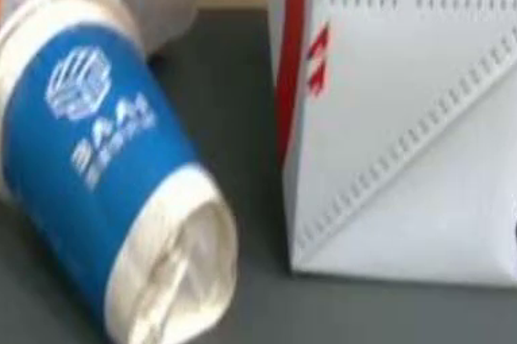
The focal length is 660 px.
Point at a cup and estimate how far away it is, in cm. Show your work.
Pixel: (81, 145)
Endpoints: (26, 212), (182, 132)
Span in the image = √((182 - 26)² + (212 - 132)²) = 175 px
Actual span ≈ 7.3 cm
Distance from the camera = focal length · actual span / span in the image = 660 · 7.3 / 175 = 27.5 cm
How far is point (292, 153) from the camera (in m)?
0.287
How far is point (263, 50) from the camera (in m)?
0.499
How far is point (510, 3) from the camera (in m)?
0.242
